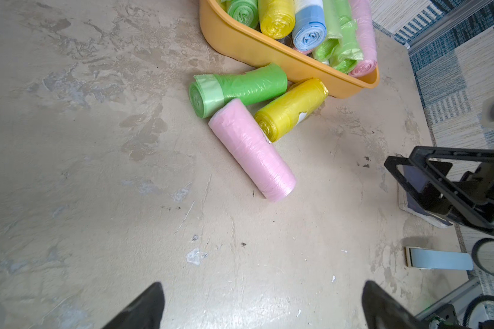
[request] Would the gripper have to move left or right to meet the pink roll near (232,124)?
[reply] Left
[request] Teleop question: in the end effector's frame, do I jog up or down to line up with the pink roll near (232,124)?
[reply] Up
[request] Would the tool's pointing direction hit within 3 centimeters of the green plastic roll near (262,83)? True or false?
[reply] False
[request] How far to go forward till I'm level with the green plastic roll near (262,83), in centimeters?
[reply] Approximately 25.0 centimeters
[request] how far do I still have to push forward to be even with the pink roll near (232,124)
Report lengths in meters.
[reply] Approximately 0.185 meters
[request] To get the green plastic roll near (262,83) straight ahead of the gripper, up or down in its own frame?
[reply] Up
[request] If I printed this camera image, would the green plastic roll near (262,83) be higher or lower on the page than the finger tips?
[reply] Higher
